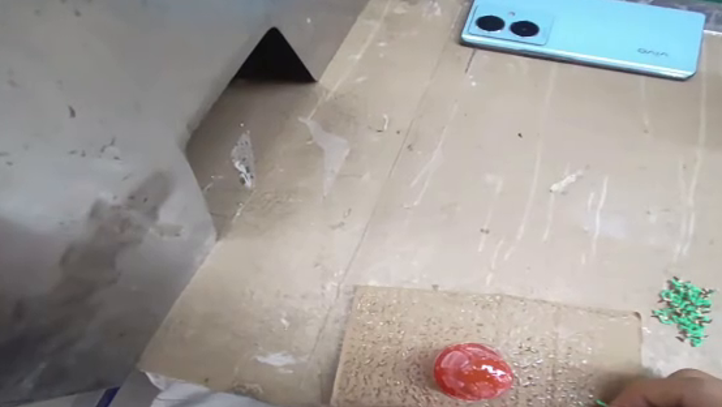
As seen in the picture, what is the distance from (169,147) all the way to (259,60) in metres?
0.163

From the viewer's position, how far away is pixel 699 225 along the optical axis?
0.806 feet

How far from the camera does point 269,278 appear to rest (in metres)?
0.235

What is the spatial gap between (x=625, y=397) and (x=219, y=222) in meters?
0.256

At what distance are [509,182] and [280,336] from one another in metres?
0.188

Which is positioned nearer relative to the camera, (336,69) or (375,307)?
(375,307)

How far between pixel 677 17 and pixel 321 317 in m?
0.370

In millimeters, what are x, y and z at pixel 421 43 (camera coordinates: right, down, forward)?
(44, -147, 322)

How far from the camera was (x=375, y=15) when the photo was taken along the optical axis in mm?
339

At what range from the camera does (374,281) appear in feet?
0.760

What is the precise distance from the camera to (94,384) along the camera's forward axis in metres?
0.183

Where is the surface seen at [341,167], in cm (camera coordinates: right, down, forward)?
(-1.2, -2.9, 27.2)

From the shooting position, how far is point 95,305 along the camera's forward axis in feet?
0.554

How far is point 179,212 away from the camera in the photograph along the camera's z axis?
0.661ft

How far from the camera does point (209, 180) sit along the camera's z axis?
27.1cm

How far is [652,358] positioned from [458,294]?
115 millimetres

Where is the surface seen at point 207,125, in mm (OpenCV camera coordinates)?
(-103, -66, 293)

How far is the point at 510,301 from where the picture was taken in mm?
221

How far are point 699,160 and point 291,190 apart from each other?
0.266 m
